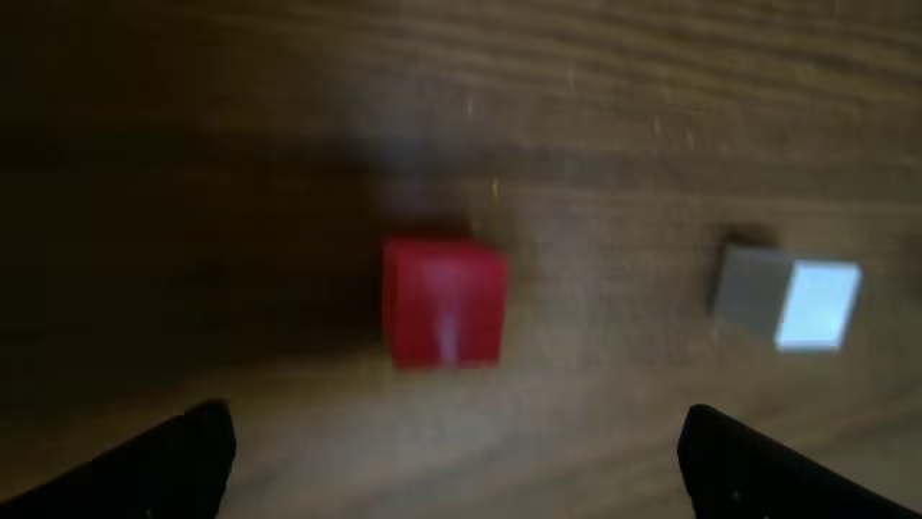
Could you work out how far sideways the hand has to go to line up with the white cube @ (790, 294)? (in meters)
Right 0.096 meters.
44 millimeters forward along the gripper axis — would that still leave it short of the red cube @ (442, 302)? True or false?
False.
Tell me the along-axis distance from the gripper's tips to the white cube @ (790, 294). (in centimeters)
5.2 centimeters.
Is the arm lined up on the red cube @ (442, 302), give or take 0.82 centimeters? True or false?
False.
